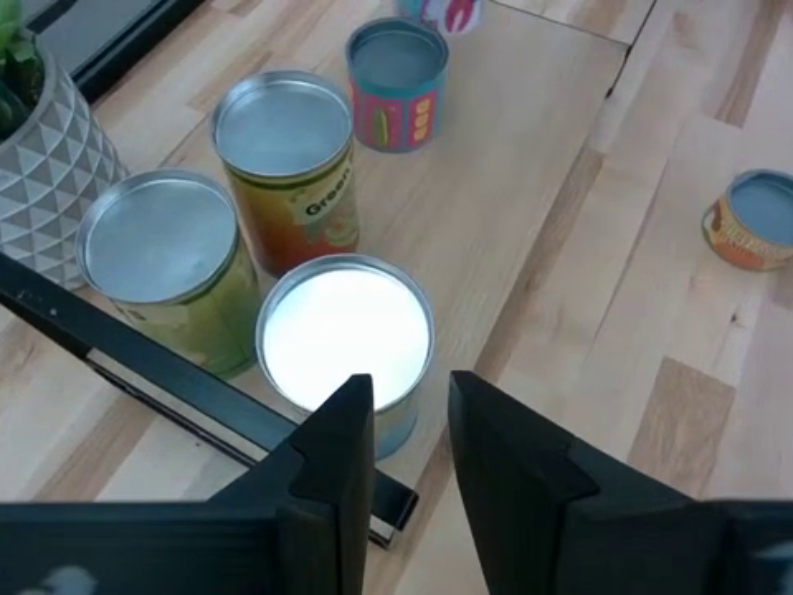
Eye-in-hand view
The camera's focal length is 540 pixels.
Working up from the photo's lower edge, would the blue-topped can at (397, 50) be met sooner than the tomato can at (764, 222)?
Answer: no
To shift a digital zoom from framing the blue-topped can at (397, 50) to framing the tomato can at (764, 222), which horizontal direction must the view pan in the image, left or right?
Answer: right
Hooking the tomato can at (764, 222) and towing it leftward across the picture would take it which way, toward the centre or away from the centre?
Answer: toward the centre
In top-left-origin pixel coordinates, would checking whether the y of the blue-topped can at (397, 50) exceeds the y of the tomato can at (764, 222) return true?
Answer: no
